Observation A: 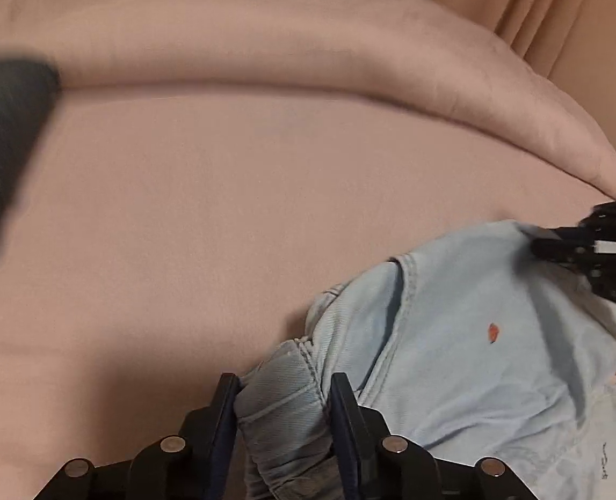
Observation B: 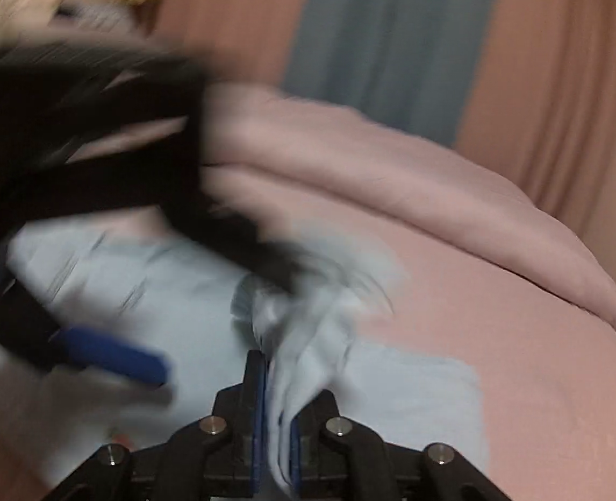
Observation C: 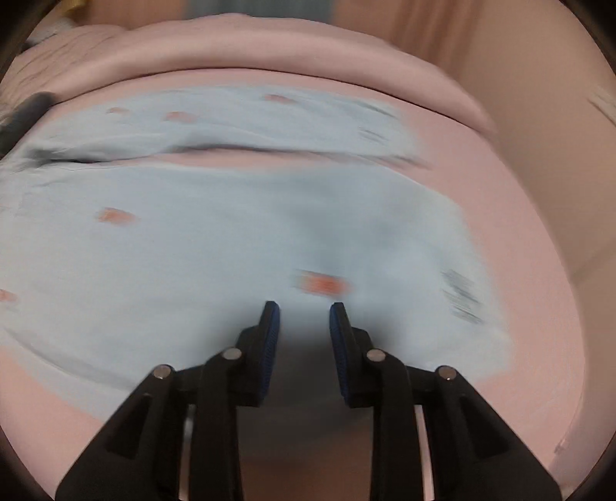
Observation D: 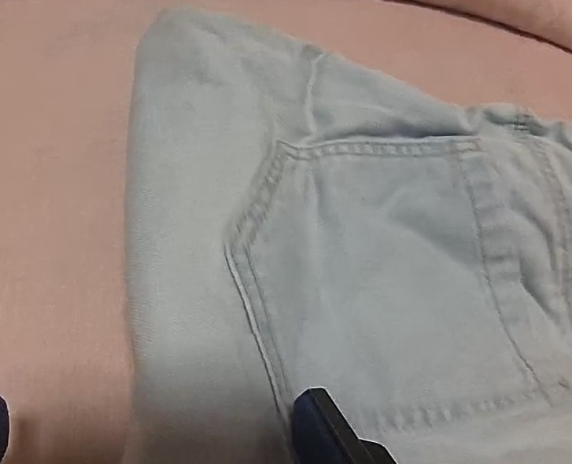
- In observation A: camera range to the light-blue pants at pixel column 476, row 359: 6.4in
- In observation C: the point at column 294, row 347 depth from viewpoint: 4.0in
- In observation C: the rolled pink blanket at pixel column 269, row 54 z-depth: 10.2in
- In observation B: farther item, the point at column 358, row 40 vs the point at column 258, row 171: the point at column 358, row 40
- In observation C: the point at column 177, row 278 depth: 4.2in
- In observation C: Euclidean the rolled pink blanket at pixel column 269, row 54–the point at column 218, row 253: 12.7in
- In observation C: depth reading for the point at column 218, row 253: 4.7in
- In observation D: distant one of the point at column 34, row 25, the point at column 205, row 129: the point at column 34, row 25
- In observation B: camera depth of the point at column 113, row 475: 2.2in
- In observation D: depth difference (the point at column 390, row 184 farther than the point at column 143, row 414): 2.0in
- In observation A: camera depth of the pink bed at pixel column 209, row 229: 6.9in
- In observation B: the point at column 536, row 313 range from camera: 15.1in
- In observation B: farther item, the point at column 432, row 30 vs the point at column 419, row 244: the point at column 432, row 30
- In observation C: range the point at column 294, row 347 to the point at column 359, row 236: 3.0in
